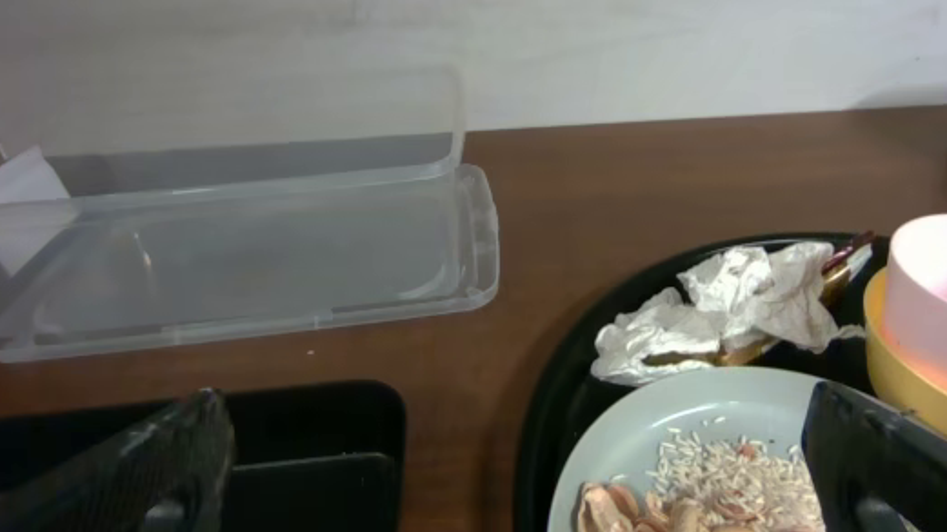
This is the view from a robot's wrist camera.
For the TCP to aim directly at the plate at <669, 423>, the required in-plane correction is 67 mm right and 139 mm down.
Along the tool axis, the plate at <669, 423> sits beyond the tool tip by 131 mm.
